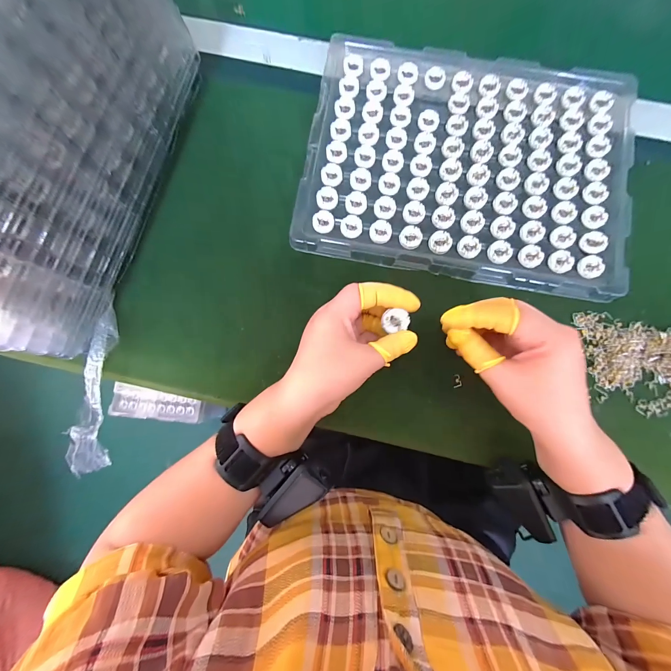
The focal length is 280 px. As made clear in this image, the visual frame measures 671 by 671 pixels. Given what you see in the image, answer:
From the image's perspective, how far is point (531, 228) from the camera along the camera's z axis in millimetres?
301

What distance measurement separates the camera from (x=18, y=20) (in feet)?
0.608

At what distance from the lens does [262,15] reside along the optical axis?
728 mm

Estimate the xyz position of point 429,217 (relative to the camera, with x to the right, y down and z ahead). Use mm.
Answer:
(101, -126, 306)

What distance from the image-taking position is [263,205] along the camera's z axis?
0.304 m

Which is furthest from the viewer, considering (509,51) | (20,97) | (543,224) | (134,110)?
(509,51)

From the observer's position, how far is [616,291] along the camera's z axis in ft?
0.936

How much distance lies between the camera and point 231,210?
0.955ft

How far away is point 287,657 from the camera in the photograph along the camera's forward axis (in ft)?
0.474

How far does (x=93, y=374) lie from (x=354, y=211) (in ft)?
1.007

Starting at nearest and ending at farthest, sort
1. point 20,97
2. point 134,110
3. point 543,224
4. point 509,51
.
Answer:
point 20,97
point 134,110
point 543,224
point 509,51

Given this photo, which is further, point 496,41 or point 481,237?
point 496,41

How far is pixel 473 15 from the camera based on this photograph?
613 mm

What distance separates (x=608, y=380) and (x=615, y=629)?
0.653 ft

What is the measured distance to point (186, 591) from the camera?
17.8 centimetres

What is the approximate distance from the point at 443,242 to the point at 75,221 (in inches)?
13.21

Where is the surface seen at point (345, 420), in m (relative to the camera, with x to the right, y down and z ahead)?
(0.011, 0.094, 0.313)

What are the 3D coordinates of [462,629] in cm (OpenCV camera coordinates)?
(7.7, 17.7, 17.1)

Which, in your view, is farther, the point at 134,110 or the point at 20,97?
the point at 134,110

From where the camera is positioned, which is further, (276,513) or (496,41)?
(496,41)

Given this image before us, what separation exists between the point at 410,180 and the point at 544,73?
0.681 ft

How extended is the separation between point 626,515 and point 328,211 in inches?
13.54

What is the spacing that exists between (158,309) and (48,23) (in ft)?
0.701
